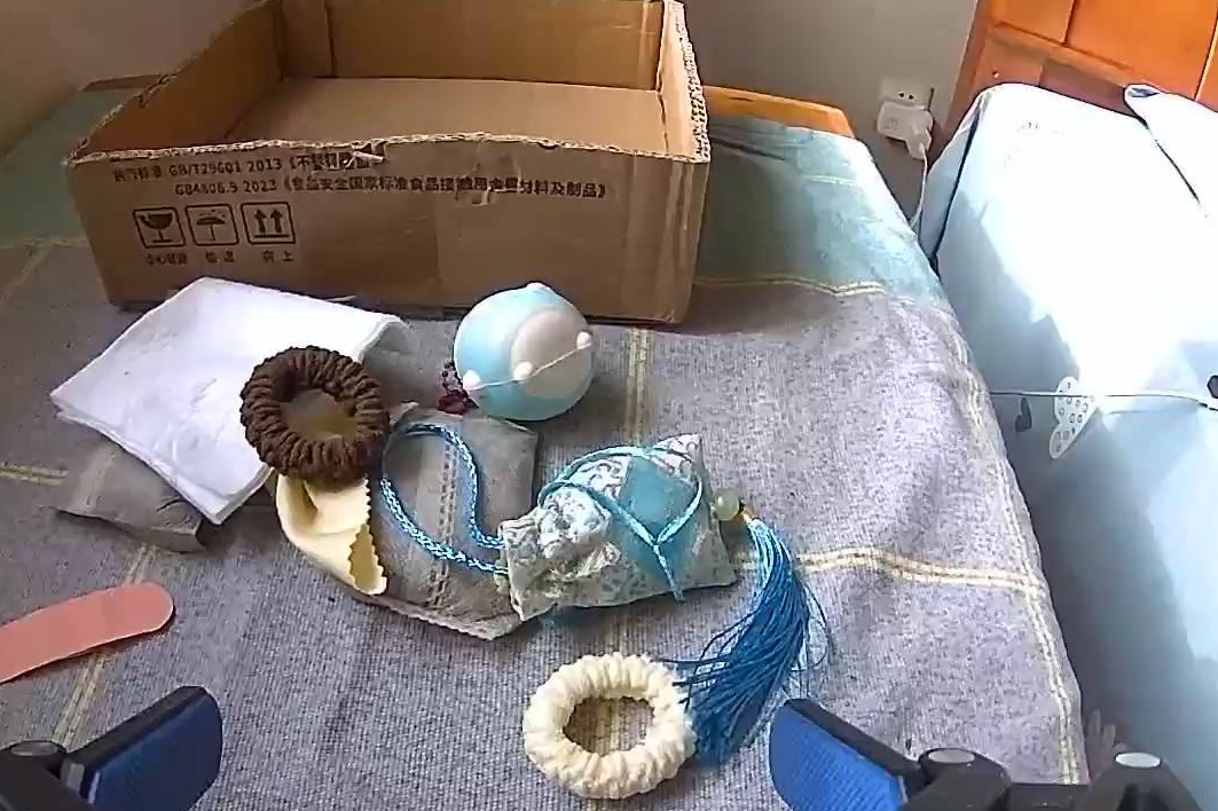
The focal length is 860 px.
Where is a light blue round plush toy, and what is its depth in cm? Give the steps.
Location: (524, 349)
Opposite edges: (459, 376), (591, 333)
Apparent size = sqrt((591 - 459)^2 + (376 - 333)^2) = 139 px
Real size: about 4.6 cm
Depth = focal length * real size / apparent size = 860 * 4.6 / 139 = 28.5 cm
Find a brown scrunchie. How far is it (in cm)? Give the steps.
Location: (320, 458)
Opposite edges: (242, 398), (386, 429)
Apparent size = sqrt((386 - 242)^2 + (429 - 398)^2) = 147 px
Real size: about 4.5 cm
Depth = focal length * real size / apparent size = 860 * 4.5 / 147 = 26.3 cm
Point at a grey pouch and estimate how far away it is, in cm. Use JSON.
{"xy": [116, 489], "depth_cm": 26.1}
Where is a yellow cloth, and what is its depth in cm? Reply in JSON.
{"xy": [327, 520], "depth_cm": 24.8}
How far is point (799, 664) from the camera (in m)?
0.231
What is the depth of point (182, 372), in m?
0.279
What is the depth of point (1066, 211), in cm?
72.4
